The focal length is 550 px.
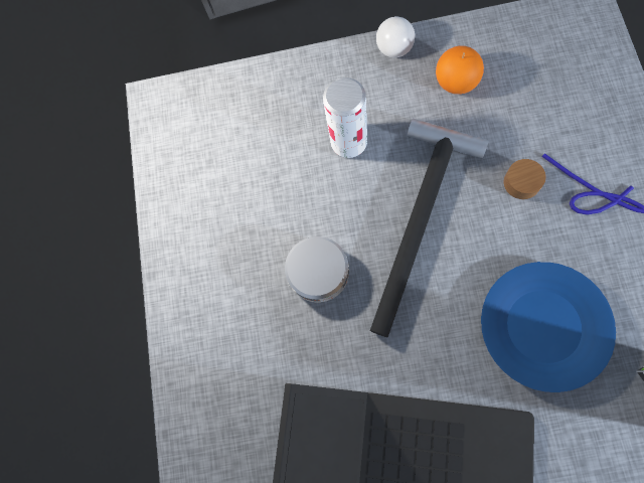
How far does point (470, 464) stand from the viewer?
2.186ft

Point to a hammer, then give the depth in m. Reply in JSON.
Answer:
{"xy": [422, 211], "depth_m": 0.742}

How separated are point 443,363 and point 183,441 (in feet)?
1.154

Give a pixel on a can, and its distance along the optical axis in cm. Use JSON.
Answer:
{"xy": [346, 117], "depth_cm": 67.8}

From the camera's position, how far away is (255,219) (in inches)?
31.02

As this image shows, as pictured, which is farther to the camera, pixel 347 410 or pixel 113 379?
pixel 113 379

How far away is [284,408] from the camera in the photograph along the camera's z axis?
53.6 centimetres

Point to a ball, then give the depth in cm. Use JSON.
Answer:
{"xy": [395, 36], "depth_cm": 78.6}

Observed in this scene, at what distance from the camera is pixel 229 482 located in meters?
0.698

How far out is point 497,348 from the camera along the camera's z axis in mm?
697

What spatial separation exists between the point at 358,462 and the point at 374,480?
0.029m

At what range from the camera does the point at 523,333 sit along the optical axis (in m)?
0.708

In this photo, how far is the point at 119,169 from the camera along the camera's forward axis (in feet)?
5.260

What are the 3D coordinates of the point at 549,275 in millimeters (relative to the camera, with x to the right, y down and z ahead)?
(296, 44, 716)

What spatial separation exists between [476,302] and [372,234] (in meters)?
0.165

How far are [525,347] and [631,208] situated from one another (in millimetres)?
238

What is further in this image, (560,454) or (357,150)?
(357,150)

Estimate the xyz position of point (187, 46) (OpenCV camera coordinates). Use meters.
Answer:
(-0.413, -0.598, 1.693)

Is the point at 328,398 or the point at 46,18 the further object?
the point at 46,18

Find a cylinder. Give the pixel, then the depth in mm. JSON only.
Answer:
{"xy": [524, 179], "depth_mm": 741}

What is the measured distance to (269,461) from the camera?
700 mm
